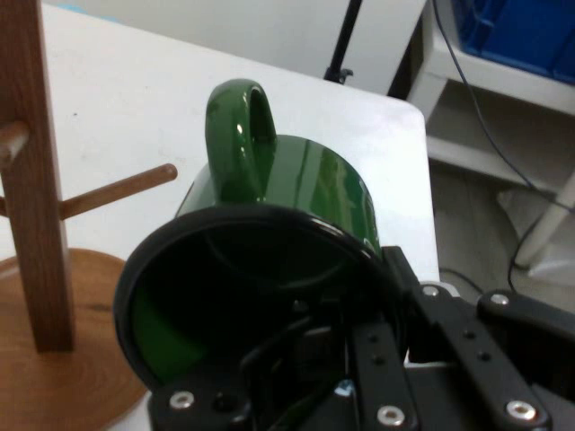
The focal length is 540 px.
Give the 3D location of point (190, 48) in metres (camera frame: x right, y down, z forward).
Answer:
(-0.123, -0.211, 0.693)

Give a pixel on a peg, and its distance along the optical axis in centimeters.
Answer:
(118, 190), 27.5 centimeters

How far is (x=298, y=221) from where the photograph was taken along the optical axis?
0.14m

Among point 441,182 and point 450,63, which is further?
point 441,182

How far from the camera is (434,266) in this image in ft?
1.72

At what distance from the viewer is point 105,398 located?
346mm

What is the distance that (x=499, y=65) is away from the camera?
1090 mm

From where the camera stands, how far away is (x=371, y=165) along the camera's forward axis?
0.61 meters

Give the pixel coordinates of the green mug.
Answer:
(296, 198)

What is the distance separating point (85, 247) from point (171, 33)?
2.436 feet

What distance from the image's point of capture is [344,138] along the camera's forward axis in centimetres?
63.8

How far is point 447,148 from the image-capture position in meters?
1.34

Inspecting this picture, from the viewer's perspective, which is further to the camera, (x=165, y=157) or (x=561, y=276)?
(x=561, y=276)

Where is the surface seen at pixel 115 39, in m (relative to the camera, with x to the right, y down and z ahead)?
(-0.209, -0.212, 0.663)

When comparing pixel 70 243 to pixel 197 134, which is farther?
pixel 197 134

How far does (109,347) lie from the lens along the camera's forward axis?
370mm

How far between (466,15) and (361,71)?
0.784 ft

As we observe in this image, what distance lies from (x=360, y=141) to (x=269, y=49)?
1.802 ft

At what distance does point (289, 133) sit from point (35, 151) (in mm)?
401
